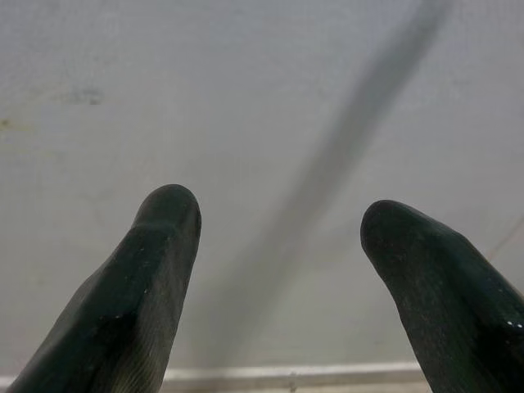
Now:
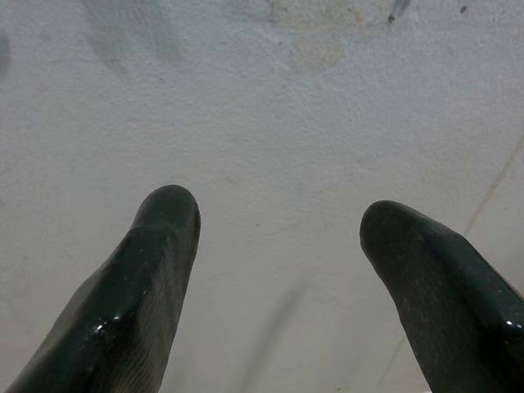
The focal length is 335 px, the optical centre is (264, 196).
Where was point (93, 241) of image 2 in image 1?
[174, 142]
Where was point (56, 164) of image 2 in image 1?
[155, 50]
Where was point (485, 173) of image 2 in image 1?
out of view
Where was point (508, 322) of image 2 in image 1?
on the gripper
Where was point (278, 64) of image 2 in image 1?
out of view
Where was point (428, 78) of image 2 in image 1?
out of view
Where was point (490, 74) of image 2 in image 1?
out of view
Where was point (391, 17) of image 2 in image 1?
out of view
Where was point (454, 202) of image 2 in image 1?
out of view
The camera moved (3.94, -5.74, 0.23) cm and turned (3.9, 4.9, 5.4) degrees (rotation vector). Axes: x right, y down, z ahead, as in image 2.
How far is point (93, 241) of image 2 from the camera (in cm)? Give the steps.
Same point in image 1: (174, 142)
Lens distortion: small
Corrected for the turn = (174, 142) rotated by (-3.9, -4.9, -5.4) degrees = (140, 174)
Parallax in y = 174 - 241 = -67 px
Pixels from centre = 174 - 196 = -22 px
Depth = (focal length * move down - pixels from centre * move ahead) / parallax = (335 * (-5.74) - (-22) * 0.23) / (-67) = (-1922.9 - (-5.06)) / (-67) = -1917.84 / (-67) = 28.6 cm
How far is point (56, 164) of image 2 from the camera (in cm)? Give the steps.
Same point in image 1: (155, 50)
Lens distortion: small
Corrected for the turn = (155, 50) rotated by (-3.9, -4.9, -5.4) degrees = (113, 84)
Parallax in y = 84 - 164 = -80 px
Pixels from centre = 84 - 196 = -112 px
Depth = (focal length * move down - pixels from centre * move ahead) / parallax = (335 * (-5.74) - (-112) * 0.23) / (-80) = (-1922.9 - (-25.76)) / (-80) = -1897.14 / (-80) = 23.7 cm
